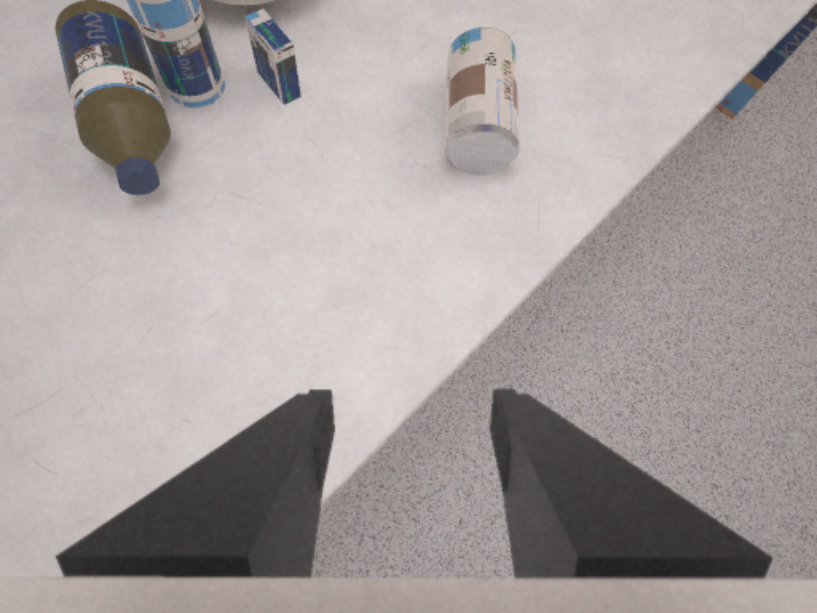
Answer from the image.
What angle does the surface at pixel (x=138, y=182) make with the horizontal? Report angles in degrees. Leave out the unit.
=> 90
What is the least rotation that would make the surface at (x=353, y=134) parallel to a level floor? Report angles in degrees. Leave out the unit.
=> 0
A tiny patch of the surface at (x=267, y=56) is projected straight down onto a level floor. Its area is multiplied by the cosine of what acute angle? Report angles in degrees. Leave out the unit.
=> 89
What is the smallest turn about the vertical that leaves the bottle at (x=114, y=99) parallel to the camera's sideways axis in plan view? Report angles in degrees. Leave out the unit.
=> 68
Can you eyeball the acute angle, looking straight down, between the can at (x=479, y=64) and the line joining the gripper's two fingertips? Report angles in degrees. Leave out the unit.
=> 87
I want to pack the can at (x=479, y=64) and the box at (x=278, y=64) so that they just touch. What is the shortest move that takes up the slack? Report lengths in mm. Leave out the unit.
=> 140
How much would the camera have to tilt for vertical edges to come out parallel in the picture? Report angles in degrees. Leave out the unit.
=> 67
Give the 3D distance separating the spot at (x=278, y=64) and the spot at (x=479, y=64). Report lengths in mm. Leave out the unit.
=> 178
